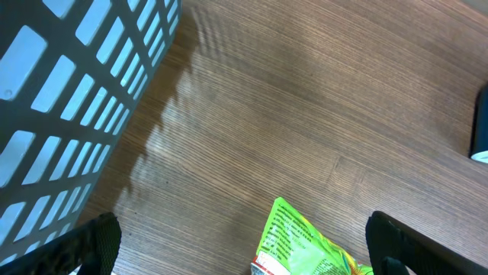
gripper-frame offset to the green packet at (295, 251) (cm; use signs: + is left and down and forward) ... -5.2, +14.0, +10.3
